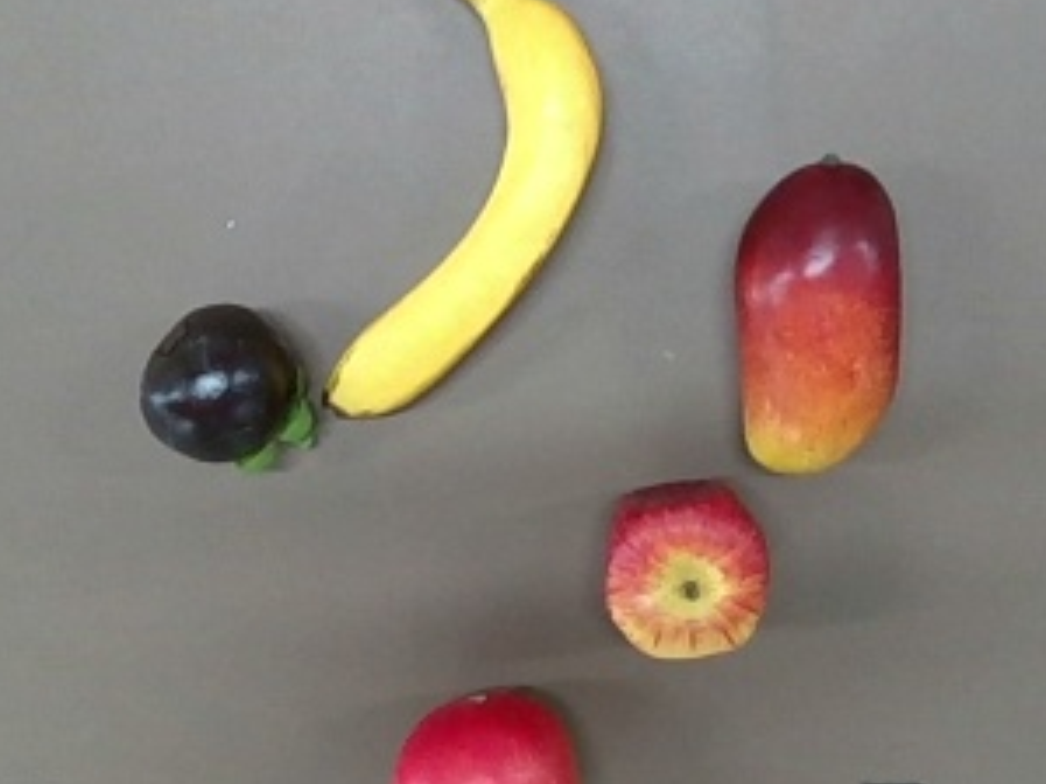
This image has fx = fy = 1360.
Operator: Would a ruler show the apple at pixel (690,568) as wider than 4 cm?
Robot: Yes
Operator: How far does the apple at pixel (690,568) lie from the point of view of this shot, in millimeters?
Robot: 512 mm
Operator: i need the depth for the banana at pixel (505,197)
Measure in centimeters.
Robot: 52.2 cm
